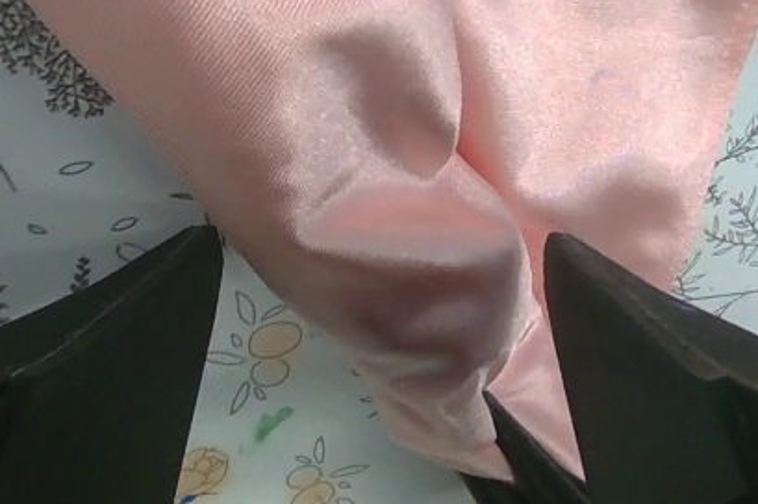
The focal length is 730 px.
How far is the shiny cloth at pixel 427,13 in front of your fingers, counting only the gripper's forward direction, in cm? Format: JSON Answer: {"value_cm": 1.8}
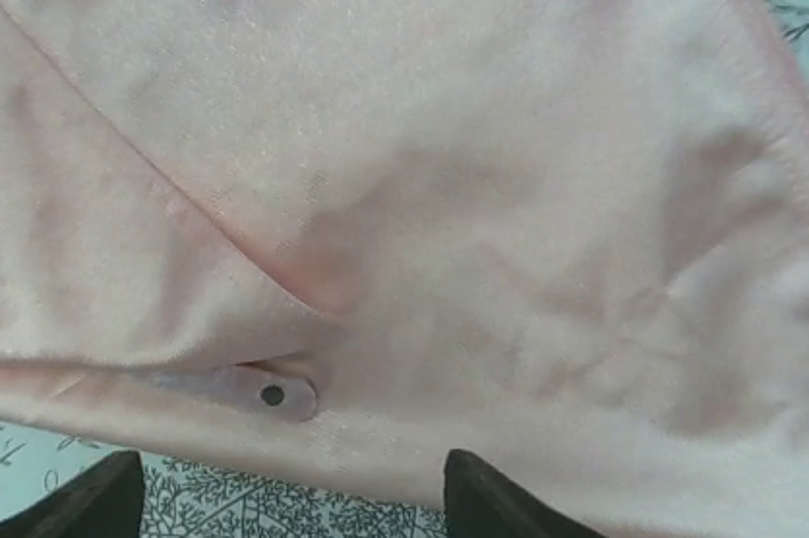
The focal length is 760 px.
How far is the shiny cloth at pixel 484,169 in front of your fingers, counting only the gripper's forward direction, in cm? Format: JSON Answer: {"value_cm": 8.6}
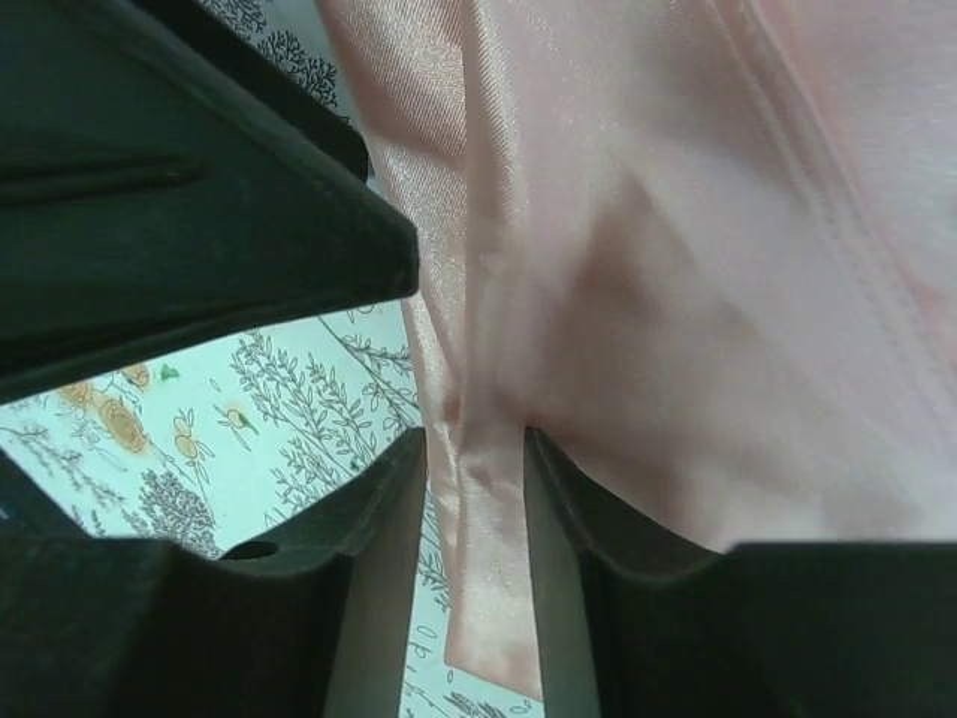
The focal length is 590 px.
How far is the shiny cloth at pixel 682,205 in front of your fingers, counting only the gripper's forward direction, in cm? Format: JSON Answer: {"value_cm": 1.9}
